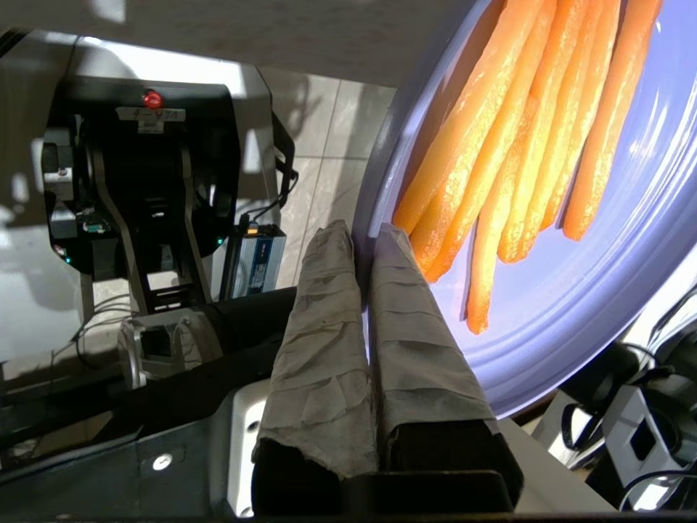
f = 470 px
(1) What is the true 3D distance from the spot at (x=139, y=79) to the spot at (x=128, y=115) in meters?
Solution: around 0.063 m
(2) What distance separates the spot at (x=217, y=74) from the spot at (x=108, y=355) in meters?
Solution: around 0.814 m
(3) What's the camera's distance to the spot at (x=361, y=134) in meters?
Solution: around 1.314 m
